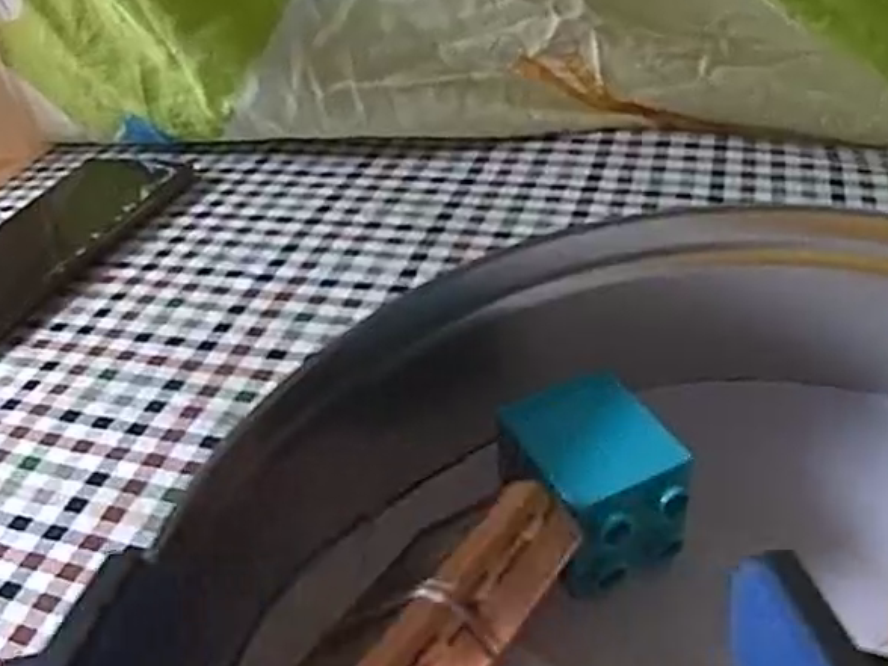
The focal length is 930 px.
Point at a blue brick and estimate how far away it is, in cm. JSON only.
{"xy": [577, 435], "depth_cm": 20.9}
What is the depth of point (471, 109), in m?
0.445
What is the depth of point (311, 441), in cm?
19.7
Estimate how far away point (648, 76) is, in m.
0.425
